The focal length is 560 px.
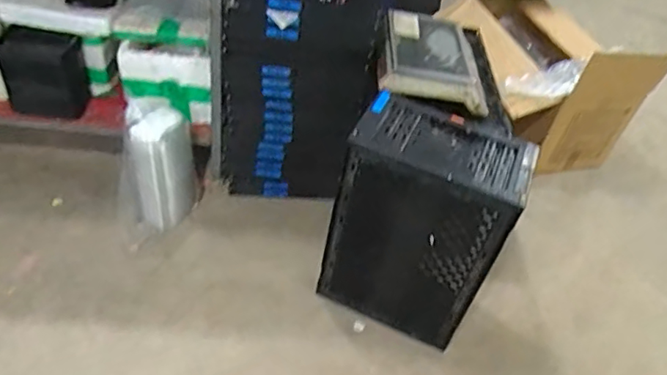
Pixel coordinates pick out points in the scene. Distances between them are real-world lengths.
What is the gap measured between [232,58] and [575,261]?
1.29 metres

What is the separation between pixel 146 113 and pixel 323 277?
2.164ft

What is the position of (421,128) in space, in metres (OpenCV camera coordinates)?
(0.207, -0.138, 1.318)

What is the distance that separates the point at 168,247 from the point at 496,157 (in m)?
0.94

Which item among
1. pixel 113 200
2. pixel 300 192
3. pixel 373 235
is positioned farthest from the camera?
pixel 300 192

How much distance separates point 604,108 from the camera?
1.95 meters

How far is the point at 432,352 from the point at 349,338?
0.737ft

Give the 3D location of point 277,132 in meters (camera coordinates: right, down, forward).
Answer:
(-0.169, -0.164, 1.696)

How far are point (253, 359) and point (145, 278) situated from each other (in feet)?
1.23

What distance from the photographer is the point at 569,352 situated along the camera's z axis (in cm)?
160.7

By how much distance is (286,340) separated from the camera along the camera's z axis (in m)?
1.51

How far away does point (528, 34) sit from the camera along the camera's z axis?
2379mm

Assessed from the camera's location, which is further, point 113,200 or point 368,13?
point 113,200

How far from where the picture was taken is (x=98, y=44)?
157.3 cm

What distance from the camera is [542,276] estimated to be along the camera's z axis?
1827 millimetres

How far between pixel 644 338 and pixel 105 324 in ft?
5.01

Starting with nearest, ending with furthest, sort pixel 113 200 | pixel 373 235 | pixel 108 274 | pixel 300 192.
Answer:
pixel 373 235 → pixel 108 274 → pixel 113 200 → pixel 300 192

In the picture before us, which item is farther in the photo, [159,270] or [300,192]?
[300,192]

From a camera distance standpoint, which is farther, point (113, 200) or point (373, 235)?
point (113, 200)

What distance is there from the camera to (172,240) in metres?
1.63

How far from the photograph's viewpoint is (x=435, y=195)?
1.23 meters

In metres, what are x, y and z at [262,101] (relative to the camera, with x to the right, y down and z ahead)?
(-0.204, -0.246, 1.606)

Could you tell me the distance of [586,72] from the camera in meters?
1.85
